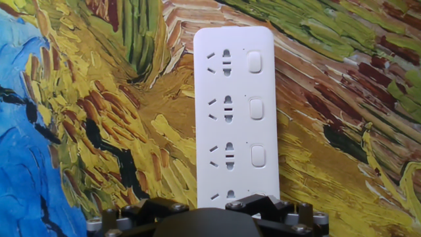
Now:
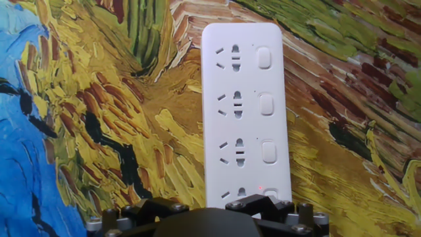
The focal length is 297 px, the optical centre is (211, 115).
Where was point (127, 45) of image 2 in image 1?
[122, 52]
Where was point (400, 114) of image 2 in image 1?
[398, 115]
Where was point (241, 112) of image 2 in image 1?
[231, 116]
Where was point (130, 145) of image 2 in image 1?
[128, 150]
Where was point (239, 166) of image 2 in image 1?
[229, 170]
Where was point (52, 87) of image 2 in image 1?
[55, 96]
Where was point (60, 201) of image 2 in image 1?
[65, 202]
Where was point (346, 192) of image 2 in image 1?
[341, 195]
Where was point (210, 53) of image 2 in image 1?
[201, 58]
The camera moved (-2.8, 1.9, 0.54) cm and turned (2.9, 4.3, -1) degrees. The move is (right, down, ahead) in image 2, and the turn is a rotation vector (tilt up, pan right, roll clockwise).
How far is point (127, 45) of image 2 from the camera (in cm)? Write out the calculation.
In image 1: (122, 52)
Lens distortion: small
Corrected for the turn = (122, 52) rotated by (-2.9, -4.3, 1) degrees = (99, 64)
Parallax in x = 99 - 127 = -28 px
Pixels from centre = 99 - 211 = -112 px
Depth = (focal length × move right - pixels from centre × move ahead) / parallax = (297 × (-2.8) - (-112) × 0.54) / (-28) = (-831.6 - (-60.48)) / (-28) = -771.12 / (-28) = 27.5 cm
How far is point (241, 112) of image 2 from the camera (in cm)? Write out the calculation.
In image 1: (231, 116)
Lens distortion: small
Corrected for the turn = (231, 116) rotated by (-2.9, -4.3, 1) degrees = (209, 131)
Parallax in x = 209 - 241 = -32 px
Pixels from centre = 209 - 211 = -2 px
Depth = (focal length × move right - pixels from centre × move ahead) / parallax = (297 × (-2.8) - (-2) × 0.54) / (-32) = (-831.6 - (-1.08)) / (-32) = -830.52 / (-32) = 26.0 cm
